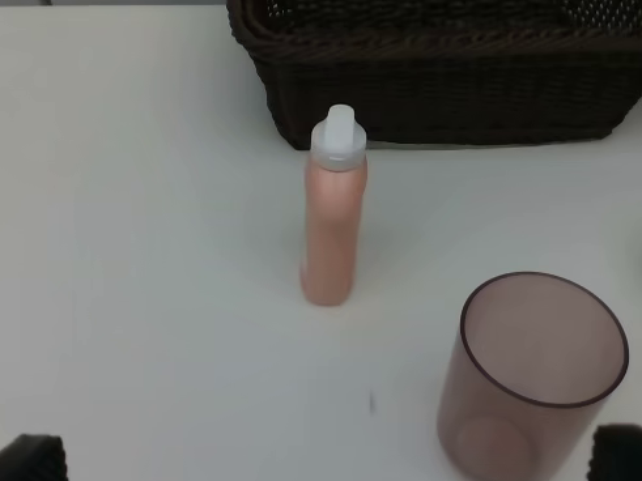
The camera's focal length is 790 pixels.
**How far from the camera would you say the mauve cup @ (531,381) is in cm? Leave out the unit.**
40.1

**How far from the camera would you say the pink white-capped bottle @ (334,208) is in cm? Leave out the unit.**
41.0

**How far from the camera would you say the surface at (617,396) is in cm? Leave out the unit.**
44.2

**How far from the camera would you say the surface at (434,254) is in cm? Leave out the unit.**
50.2

**How far from the camera would you say the surface at (400,25) is in cm? Leave out the unit.**
66.4

**How far from the camera would you say the surface at (208,464) is in cm? Leave out the unit.**
40.1

**how far is the surface at (76,81) from the pink white-capped bottle @ (334,208) in real life
Use cm. Leave out the unit.**
28.2

